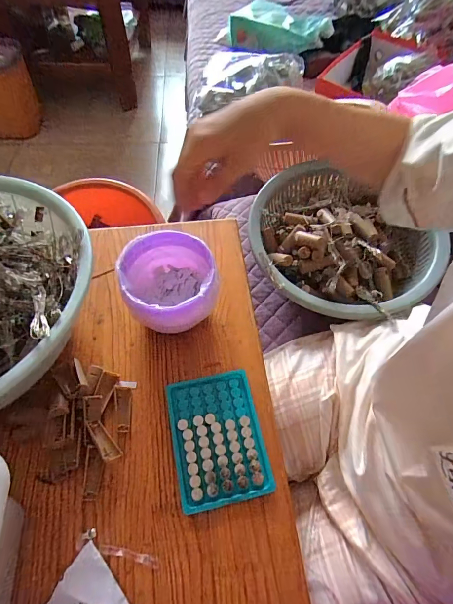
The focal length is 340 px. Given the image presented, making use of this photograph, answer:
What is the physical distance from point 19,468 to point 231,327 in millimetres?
275

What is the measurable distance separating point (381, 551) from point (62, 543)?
315mm

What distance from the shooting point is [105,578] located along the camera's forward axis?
12.30 inches

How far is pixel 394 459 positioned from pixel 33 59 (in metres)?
1.839

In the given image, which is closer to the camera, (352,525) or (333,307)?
(352,525)

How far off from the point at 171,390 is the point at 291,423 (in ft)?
0.481

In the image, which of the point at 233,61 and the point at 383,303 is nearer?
the point at 383,303

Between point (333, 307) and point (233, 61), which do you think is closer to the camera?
point (333, 307)

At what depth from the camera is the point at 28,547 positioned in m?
0.320

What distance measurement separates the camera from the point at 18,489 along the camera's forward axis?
0.345 meters

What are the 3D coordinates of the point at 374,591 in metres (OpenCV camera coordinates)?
(0.149, 0.290, 0.345)

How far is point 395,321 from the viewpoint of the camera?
0.445m

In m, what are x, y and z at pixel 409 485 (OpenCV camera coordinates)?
(0.170, 0.170, 0.320)

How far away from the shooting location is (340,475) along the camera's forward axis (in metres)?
0.403

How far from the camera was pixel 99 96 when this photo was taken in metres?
1.622

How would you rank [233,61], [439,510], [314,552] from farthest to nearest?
[233,61]
[314,552]
[439,510]

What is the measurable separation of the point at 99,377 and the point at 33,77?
1.591 metres

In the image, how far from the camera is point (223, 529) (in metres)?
0.341

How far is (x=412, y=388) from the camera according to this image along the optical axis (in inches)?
12.65

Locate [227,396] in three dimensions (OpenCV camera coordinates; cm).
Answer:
(0.1, 10.9, 40.2)

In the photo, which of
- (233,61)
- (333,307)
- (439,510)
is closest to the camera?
(439,510)

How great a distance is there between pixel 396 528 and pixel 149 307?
1.084ft

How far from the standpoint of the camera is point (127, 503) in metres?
0.344
